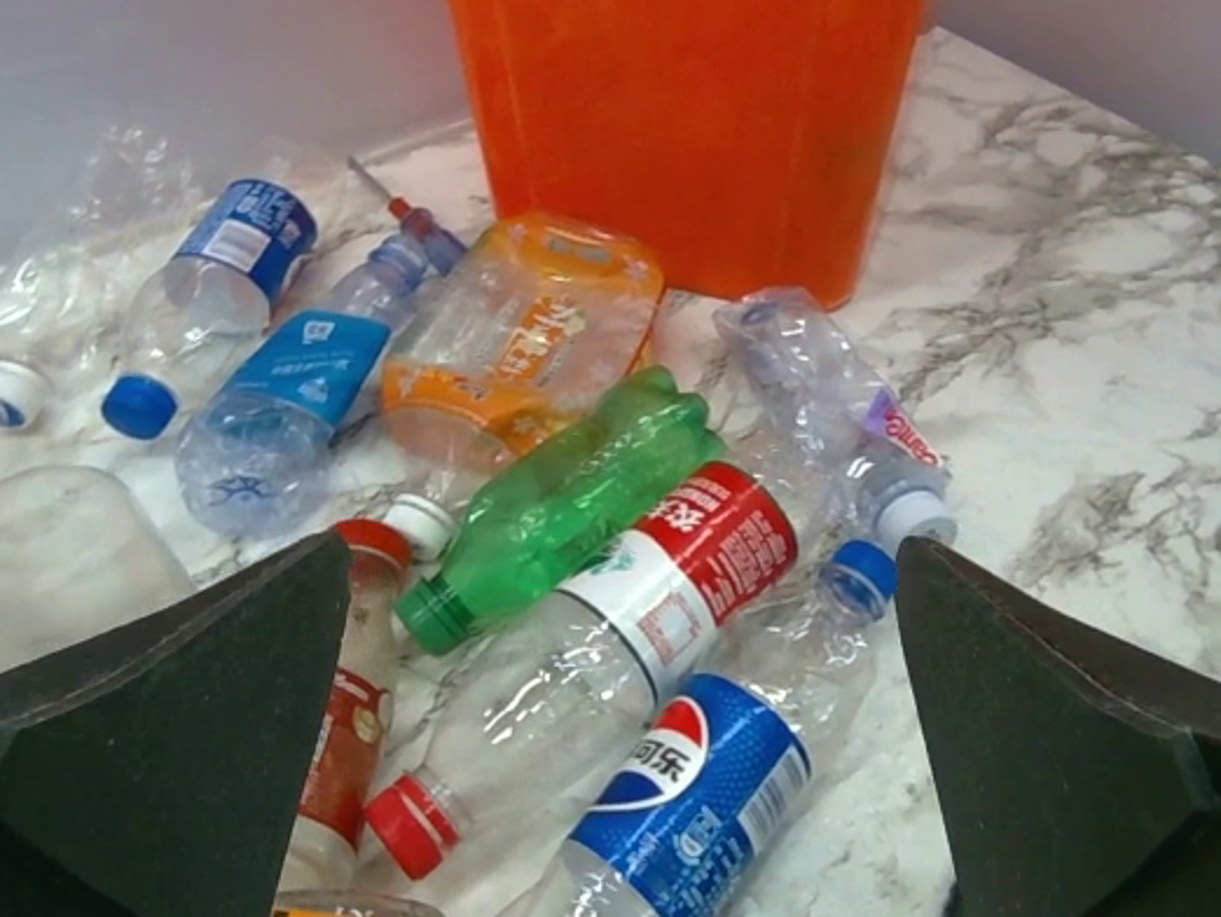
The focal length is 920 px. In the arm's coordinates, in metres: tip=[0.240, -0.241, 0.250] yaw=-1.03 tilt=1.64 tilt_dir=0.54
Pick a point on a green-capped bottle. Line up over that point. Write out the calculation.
Green-capped bottle: at (543, 518)
Where the gripper would land: (639, 906)
Offset right in the picture ≈ -0.042 m
Offset up in the picture ≈ 0.153 m
Picture right, in the arm's axes = (cos(yaw), sin(yaw)) = (cos(-1.03), sin(-1.03)) = (0.515, -0.857)
Picture up, in the arm's axes = (-sin(yaw), cos(yaw)) = (0.857, 0.515)
Move = offset right * picture right + offset up * picture up = -0.042 * (0.515, -0.857) + 0.153 * (0.857, 0.515) = (0.109, 0.115) m
New position = tip + move = (0.240, -0.241) + (0.109, 0.115) = (0.349, -0.126) m
Distance to move = sqrt(0.109^2 + 0.115^2) = 0.158 m
Lined up before moving (within 0.02 m)? 0.158 >= 0.02, so no
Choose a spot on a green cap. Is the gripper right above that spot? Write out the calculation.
Green cap: at (433, 616)
Where the gripper would land: (639, 906)
Offset right in the picture ≈ -0.087 m
Offset up in the picture ≈ 0.119 m
Picture right, in the arm's axes = (cos(yaw), sin(yaw)) = (cos(-1.03), sin(-1.03)) = (0.515, -0.857)
Picture up, in the arm's axes = (-sin(yaw), cos(yaw)) = (0.857, 0.515)
Move = offset right * picture right + offset up * picture up = -0.087 * (0.515, -0.857) + 0.119 * (0.857, 0.515) = (0.057, 0.136) m
New position = tip + move = (0.240, -0.241) + (0.057, 0.136) = (0.297, -0.105) m
Distance to move = sqrt(0.057^2 + 0.136^2) = 0.147 m
Lined up (within 0.02 m)? 0.147 >= 0.02, so no
